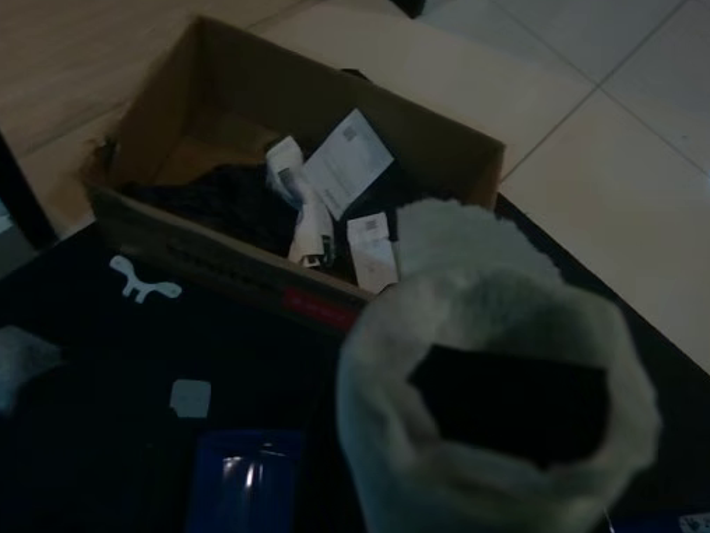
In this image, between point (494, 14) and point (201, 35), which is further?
point (494, 14)

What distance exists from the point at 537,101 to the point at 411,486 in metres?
0.95

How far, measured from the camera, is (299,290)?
571 mm

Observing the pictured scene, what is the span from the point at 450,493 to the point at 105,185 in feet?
1.77

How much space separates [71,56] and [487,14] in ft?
2.30

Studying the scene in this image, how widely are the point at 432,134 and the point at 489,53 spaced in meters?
0.40

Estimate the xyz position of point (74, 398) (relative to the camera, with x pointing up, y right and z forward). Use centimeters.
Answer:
(-13.2, -28.1, 58.4)

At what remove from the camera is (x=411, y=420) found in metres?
0.11

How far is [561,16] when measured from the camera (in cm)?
105.8

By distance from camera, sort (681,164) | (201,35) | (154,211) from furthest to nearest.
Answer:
(681,164)
(201,35)
(154,211)

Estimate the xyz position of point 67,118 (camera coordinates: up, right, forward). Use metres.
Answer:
(0.192, -0.370, 0.738)

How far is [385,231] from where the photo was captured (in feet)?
2.09

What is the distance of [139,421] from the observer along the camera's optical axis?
58.7cm

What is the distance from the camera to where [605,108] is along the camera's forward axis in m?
0.97

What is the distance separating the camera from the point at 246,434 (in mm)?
588

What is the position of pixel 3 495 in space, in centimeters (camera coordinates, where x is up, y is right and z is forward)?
(-21.0, -32.2, 54.0)

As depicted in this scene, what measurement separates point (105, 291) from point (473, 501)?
60.6cm

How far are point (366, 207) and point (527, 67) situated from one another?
49.6 cm

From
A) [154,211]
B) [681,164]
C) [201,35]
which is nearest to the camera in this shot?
[154,211]

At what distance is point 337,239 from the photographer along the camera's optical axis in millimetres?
675

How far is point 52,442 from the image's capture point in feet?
1.85

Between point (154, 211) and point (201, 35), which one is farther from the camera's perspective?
point (201, 35)
